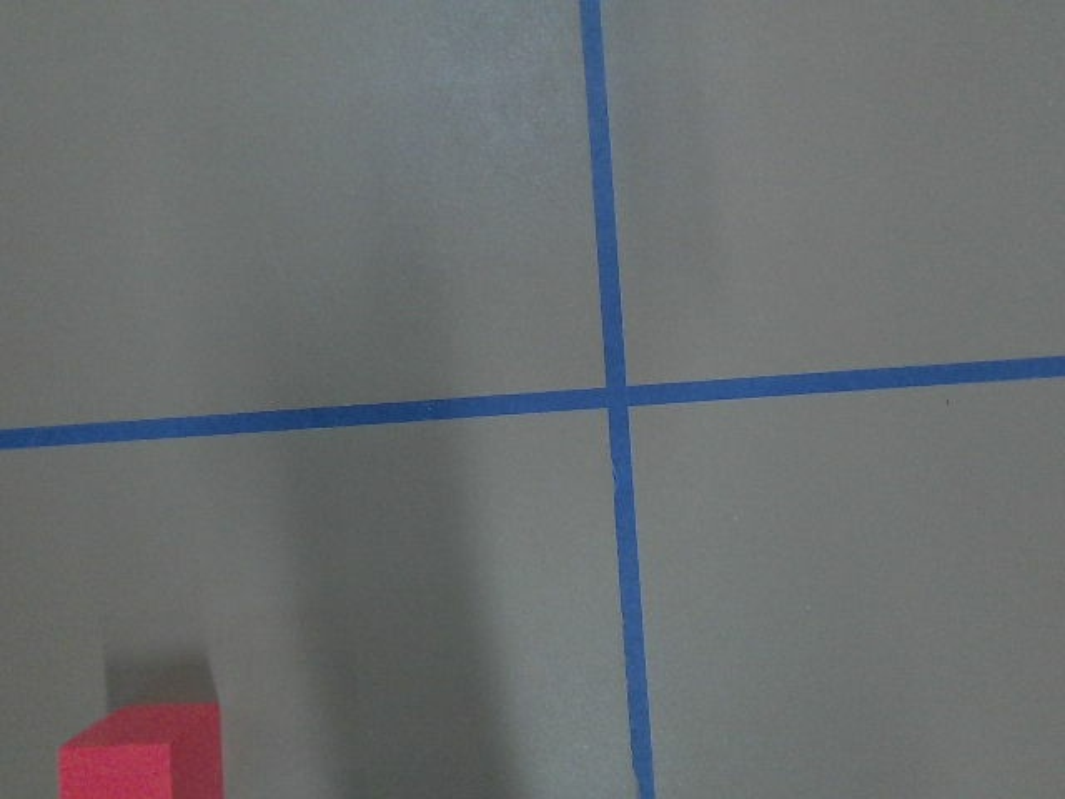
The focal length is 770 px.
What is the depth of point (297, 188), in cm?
38.5
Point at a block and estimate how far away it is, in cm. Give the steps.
Location: (150, 749)
Endpoints: (60, 751), (220, 751)
Size in pixels = 220 - 60 = 160 px
Physical size ≈ 7.0 cm
Distance from the camera = focal length * physical size / size in pixels = 770 * 7.0 / 160 = 33.7 cm
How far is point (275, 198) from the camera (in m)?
0.385
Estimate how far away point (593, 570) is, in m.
0.382
